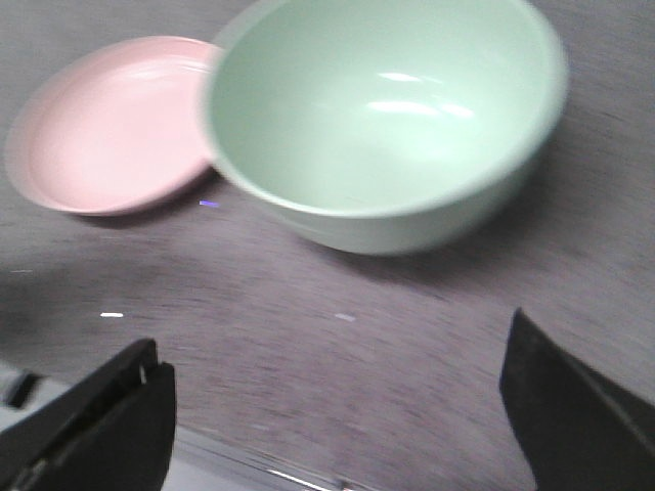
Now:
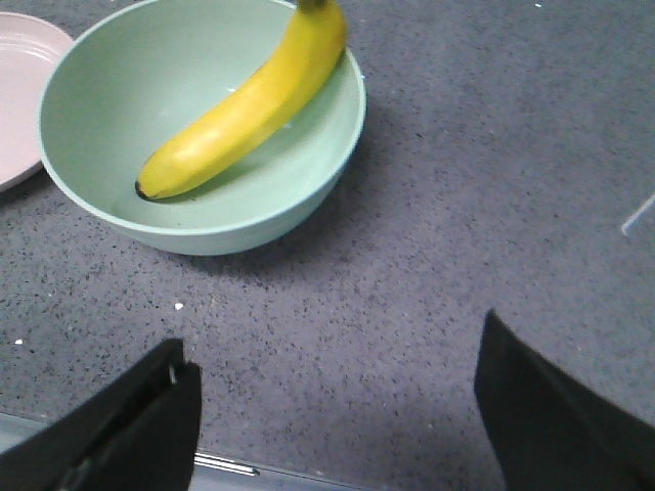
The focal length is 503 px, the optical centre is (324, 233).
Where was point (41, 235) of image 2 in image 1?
[206, 241]
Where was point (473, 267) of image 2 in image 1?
out of view
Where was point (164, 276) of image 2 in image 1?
[330, 283]
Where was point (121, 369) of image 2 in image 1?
[286, 383]
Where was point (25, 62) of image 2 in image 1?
[192, 79]
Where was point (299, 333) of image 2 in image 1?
[489, 354]
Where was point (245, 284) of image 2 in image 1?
[418, 294]
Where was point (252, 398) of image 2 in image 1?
[436, 428]
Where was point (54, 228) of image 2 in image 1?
[219, 234]
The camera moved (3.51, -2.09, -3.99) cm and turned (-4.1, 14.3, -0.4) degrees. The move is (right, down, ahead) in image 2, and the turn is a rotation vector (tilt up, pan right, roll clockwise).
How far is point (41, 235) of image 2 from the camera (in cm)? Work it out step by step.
Match in image 1: (206, 241)
Lens distortion: small
With the camera's turn undone = (206, 241) rotated by (4.1, -14.3, 0.4) degrees = (62, 202)
Parallax in y = 202 - 235 = -33 px
Pixels from centre = 202 - 233 = -31 px
Depth = (focal length * move down - pixels from centre * move ahead) / parallax = (503 * (-2.09) - (-31) * (-3.99)) / (-33) = (-1051.27 - 123.69) / (-33) = -1174.96 / (-33) = 35.6 cm
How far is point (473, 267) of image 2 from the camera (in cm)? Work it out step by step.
Match in image 1: out of view, so can't triangulate
Depth: about 36.3 cm
